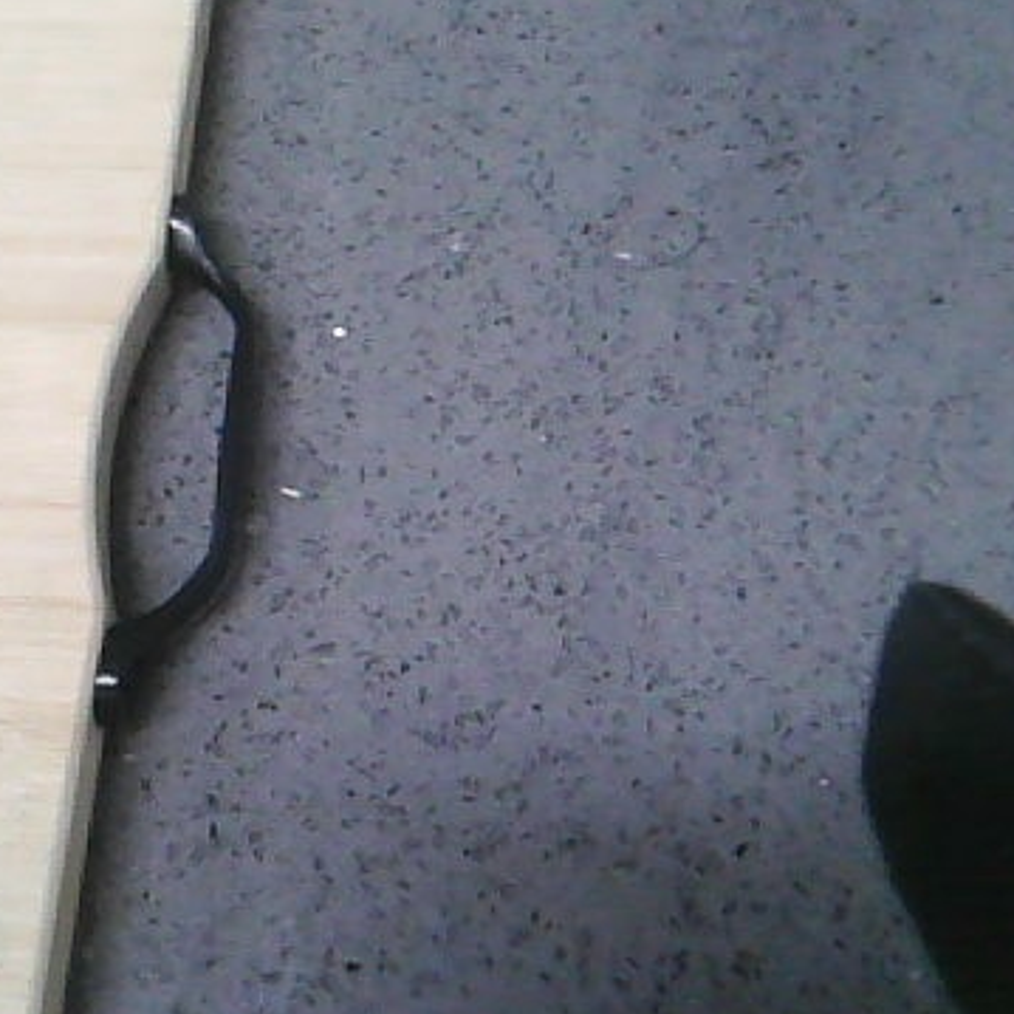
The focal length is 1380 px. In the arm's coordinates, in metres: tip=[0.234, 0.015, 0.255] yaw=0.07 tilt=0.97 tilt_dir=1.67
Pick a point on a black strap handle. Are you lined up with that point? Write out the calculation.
Black strap handle: at (139, 636)
Where the gripper would land if lowered straight down: (453, 989)
Offset right in the image ~ -0.054 m
Offset up in the image ~ 0.057 m
Image right, in the arm's axes = (cos(yaw), sin(yaw)) = (cos(0.07), sin(0.07)) = (0.998, 0.070)
Image up, in the arm's axes = (-sin(yaw), cos(yaw)) = (-0.070, 0.998)
Move = offset right * image right + offset up * image up = -0.054 * (0.998, 0.070) + 0.057 * (-0.070, 0.998) = (-0.058, 0.053) m
Target = tip + move = (0.234, 0.015) + (-0.058, 0.053) = (0.176, 0.068) m
Length of the move = sqrt((-0.058)**2 + 0.053**2) = 0.079 m
Lined up (within 0.02 m)? 0.079 >= 0.02, so no
